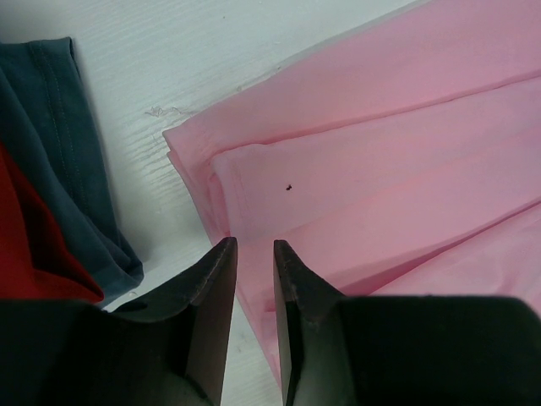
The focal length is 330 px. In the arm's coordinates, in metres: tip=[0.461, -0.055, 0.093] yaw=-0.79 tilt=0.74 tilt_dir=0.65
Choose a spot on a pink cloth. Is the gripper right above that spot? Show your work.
Pink cloth: pixel (385, 156)
Going straight down, the gripper lands at: (247, 220)
Offset right in the image ≈ 0.088 m
Offset up in the image ≈ 0.041 m
Image right, in the arm's axes = (cos(yaw), sin(yaw)) = (cos(-0.79), sin(-0.79)) = (0.704, -0.710)
Image up, in the arm's axes = (-sin(yaw), cos(yaw)) = (0.710, 0.704)
Move = offset right × image right + offset up × image up = 0.088 × (0.704, -0.710) + 0.041 × (0.710, 0.704) = (0.091, -0.034) m
New position = tip + move = (0.461, -0.055) + (0.091, -0.034) = (0.552, -0.089) m
Distance to move = √(0.091² + (-0.034)²) = 0.097 m
Lined up (within 0.02 m)? 0.097 ≥ 0.02, so no
